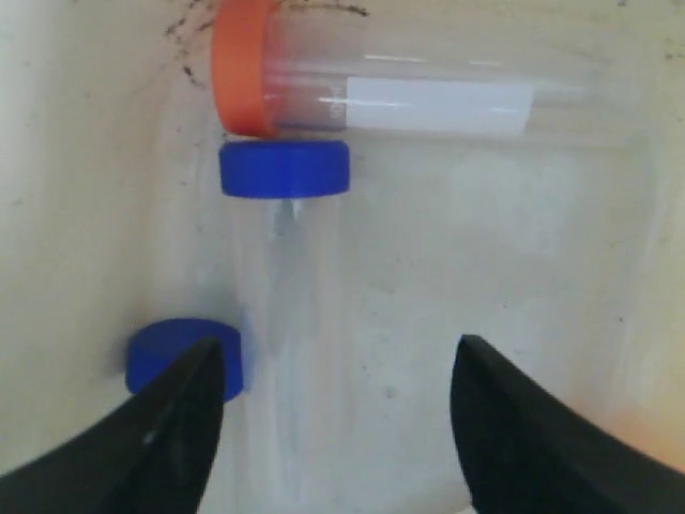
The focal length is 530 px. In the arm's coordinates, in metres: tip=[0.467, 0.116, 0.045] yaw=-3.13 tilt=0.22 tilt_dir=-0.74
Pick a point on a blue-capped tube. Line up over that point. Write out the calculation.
Blue-capped tube: pixel (286, 247)
Spot straight below the gripper: (361, 308)
Error right in the image ≈ -0.023 m
Error up in the image ≈ 0.018 m
Image right, in the arm's axes = (cos(yaw), sin(yaw)) = (cos(-3.13), sin(-3.13)) = (-1.000, -0.012)
Image up, in the arm's axes = (-sin(yaw), cos(yaw)) = (0.012, -1.000)
Move = error right * image right + error up * image up = -0.023 * (-1.000, -0.012) + 0.018 * (0.012, -1.000) = (0.023, -0.018) m
Goal = tip + move = (0.467, 0.116) + (0.023, -0.018) = (0.490, 0.098) m
Distance to move = sqrt(0.023^2 + (-0.018)^2) = 0.029 m
Lined up already (within 0.02 m)? 0.029 >= 0.02, so no
